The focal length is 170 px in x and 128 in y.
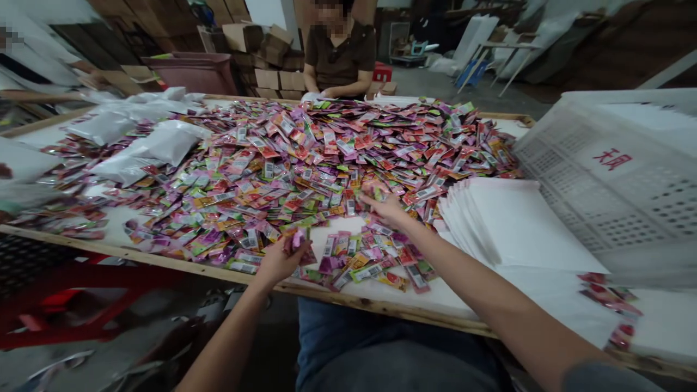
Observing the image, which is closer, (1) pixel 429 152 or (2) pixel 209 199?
(2) pixel 209 199

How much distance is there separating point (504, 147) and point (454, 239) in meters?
0.44

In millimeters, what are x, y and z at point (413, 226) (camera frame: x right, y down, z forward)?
(129, 72, 312)

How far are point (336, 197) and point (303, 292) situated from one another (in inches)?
12.04

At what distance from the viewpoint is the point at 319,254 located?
1.403 feet

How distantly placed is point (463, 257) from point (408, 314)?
17.0 centimetres

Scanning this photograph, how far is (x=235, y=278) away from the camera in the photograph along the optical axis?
1.177 feet

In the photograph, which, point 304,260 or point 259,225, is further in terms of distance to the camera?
point 259,225

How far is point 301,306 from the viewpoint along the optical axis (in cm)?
43.9

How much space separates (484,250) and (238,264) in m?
0.55

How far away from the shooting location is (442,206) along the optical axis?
468 mm

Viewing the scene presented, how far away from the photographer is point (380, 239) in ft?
1.41

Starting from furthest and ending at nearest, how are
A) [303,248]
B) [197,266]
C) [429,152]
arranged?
[429,152] → [197,266] → [303,248]

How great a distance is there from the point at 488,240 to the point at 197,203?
672 millimetres

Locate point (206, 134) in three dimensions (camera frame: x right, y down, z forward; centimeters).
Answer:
(-48.2, -29.1, 60.5)

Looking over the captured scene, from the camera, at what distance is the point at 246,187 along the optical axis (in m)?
0.44

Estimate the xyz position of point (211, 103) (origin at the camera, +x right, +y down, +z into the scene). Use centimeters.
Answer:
(-81.8, -77.0, 106.7)

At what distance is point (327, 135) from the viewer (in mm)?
445

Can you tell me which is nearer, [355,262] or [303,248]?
[303,248]

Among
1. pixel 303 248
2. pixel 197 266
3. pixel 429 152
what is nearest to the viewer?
pixel 303 248

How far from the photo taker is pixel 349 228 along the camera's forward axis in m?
0.47

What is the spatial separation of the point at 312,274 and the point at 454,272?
10.89 inches

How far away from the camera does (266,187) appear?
1.474ft
